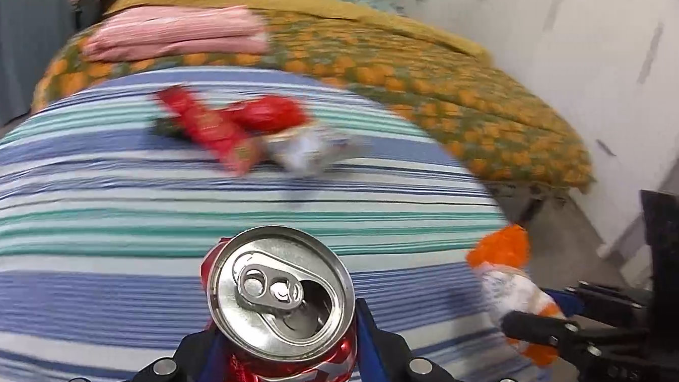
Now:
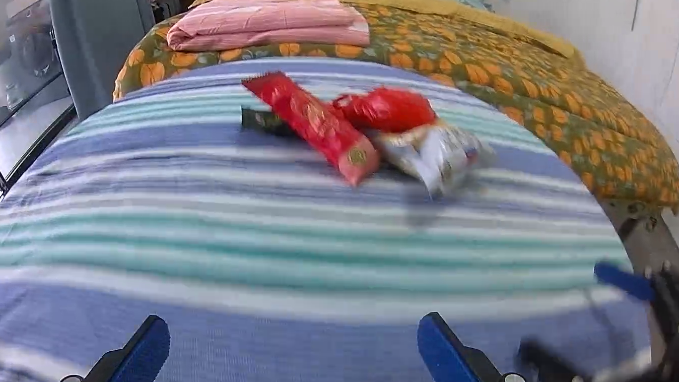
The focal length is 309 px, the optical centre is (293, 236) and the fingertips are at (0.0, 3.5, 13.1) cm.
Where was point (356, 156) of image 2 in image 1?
[243, 153]
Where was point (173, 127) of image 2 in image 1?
[93, 134]
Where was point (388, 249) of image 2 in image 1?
[268, 223]
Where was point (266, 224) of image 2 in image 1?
[171, 211]
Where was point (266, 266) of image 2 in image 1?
[172, 243]
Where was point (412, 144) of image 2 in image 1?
[290, 141]
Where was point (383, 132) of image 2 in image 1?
[266, 132]
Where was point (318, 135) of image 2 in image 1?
[210, 138]
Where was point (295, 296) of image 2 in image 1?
[195, 263]
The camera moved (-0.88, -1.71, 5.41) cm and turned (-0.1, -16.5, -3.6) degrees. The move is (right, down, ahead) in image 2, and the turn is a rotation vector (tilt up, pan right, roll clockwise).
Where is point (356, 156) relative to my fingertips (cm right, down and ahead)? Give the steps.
Match in image 1: (243, 153)
Lens distortion: too large to triangulate
Estimated depth ~ 21.7 cm
Right of the camera ~ 4.6 cm
Down from the camera ~ -5.8 cm
Offset = (right, down, depth) - fingertips = (4.6, -5.8, 21.7) - (0.0, 3.5, 13.1) = (4.6, -9.3, 8.6) cm
Between the fingers? no
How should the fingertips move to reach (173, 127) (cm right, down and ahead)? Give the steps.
Match in image 1: (93, 134)
Lens distortion: too large to triangulate
Estimated depth ~ 28.9 cm
Right of the camera ~ -12.5 cm
Down from the camera ~ -11.2 cm
Offset = (right, down, depth) - fingertips = (-12.5, -11.2, 28.9) - (0.0, 3.5, 13.1) = (-12.5, -14.7, 15.8) cm
Between the fingers? no
